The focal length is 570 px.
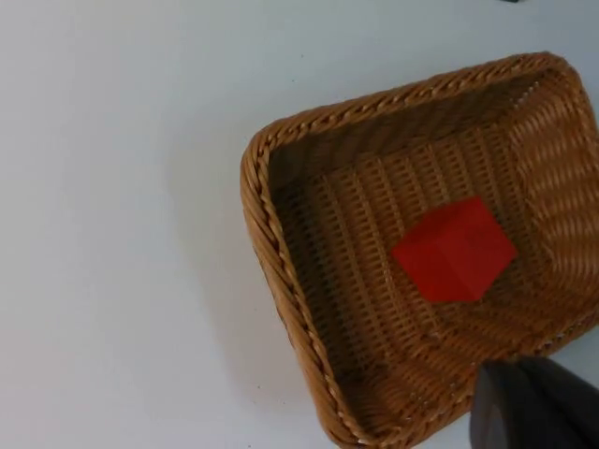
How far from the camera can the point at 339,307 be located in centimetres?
37.7

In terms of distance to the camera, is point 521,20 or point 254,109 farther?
point 521,20

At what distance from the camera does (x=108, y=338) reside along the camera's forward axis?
12.71 inches

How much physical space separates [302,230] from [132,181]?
110mm

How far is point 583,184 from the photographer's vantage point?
0.44m

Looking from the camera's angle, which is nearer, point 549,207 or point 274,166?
point 274,166

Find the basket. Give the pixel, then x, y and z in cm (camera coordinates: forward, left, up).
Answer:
(351,271), at (38.6, -3.3, -2.5)

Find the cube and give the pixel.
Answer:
[456, 249]

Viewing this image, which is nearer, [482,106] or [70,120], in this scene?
[70,120]

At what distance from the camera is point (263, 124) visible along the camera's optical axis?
0.39 m

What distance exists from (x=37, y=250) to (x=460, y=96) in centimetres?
27.3

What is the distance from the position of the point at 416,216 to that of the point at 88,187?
0.22 meters

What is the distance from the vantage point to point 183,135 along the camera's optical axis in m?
0.36

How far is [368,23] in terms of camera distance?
1.426 feet

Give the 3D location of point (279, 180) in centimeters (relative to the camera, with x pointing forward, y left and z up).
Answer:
(35.8, 1.5, 3.4)

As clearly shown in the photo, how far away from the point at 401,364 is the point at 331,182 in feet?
0.43

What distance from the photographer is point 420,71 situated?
1.474ft

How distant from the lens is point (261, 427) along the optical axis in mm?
352

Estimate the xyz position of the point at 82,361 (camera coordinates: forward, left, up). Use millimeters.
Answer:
(315, 120, -69)
